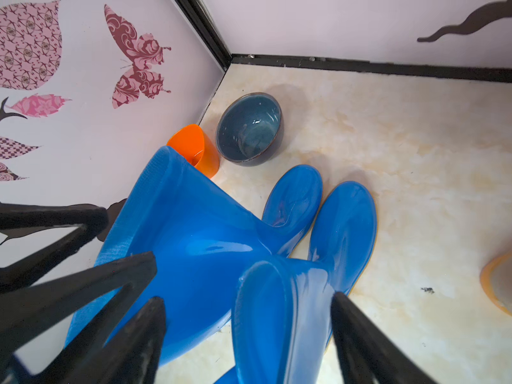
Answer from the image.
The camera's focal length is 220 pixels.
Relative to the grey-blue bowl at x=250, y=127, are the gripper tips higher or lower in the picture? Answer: lower
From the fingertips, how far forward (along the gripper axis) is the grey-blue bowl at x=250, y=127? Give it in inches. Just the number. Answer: 16.0
